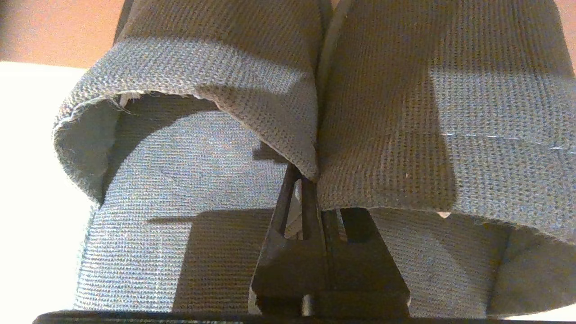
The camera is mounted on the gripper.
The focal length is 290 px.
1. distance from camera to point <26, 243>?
around 19.9 cm
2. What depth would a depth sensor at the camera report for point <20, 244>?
around 19.9 cm
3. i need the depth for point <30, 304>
around 20.4 cm
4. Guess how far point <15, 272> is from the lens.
around 20.4 cm
